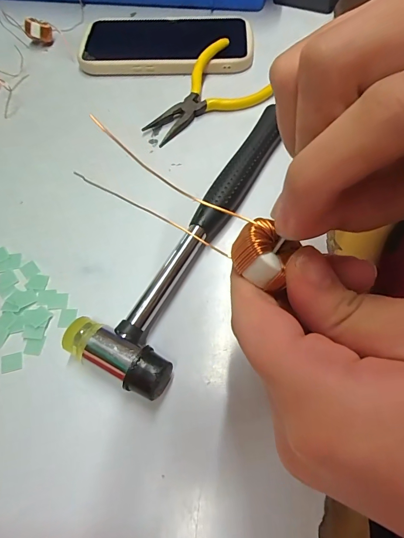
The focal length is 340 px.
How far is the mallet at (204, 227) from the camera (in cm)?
22.9
